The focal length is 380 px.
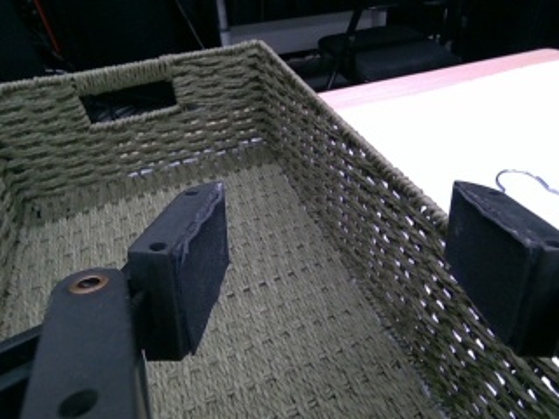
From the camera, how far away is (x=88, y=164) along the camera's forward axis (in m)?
0.380

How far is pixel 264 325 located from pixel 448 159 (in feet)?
0.906

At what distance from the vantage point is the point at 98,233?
0.348m

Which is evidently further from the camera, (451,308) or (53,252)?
(53,252)

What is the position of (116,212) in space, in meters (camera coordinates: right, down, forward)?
(-0.151, 0.002, 0.368)

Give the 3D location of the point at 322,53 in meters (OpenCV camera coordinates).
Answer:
(0.148, -0.532, 1.280)

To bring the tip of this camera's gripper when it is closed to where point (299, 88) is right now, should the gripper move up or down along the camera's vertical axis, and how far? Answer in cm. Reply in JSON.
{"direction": "up", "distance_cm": 9.1}

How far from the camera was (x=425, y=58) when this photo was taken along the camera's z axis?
1.143 metres

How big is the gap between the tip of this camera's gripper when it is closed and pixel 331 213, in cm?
19.5

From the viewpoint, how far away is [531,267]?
70 millimetres

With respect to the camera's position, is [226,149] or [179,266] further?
[226,149]

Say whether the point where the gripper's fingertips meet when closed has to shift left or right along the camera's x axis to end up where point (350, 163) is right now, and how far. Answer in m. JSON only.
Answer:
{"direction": "right", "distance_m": 0.032}

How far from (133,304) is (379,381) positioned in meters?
0.202

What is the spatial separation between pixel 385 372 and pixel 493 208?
0.180m

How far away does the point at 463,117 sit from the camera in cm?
46.9

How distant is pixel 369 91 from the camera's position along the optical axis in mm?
564

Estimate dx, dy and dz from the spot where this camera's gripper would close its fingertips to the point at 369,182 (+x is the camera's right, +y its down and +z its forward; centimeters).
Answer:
(4.1, -1.2, 12.2)

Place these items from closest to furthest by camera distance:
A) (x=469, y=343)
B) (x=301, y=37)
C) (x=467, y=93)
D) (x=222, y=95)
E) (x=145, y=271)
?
(x=145, y=271) < (x=469, y=343) < (x=222, y=95) < (x=467, y=93) < (x=301, y=37)

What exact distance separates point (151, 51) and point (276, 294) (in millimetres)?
1621

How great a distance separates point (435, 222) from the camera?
0.579ft

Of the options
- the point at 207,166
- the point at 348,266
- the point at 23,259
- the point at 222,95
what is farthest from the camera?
the point at 207,166

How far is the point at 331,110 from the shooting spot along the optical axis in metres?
0.258

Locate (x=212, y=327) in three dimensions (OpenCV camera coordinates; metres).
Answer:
(-0.046, 0.082, 0.269)

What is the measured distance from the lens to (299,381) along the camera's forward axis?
0.772 feet

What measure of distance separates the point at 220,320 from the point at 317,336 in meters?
0.069

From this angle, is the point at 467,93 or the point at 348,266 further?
the point at 467,93

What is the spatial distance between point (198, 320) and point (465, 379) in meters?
0.164
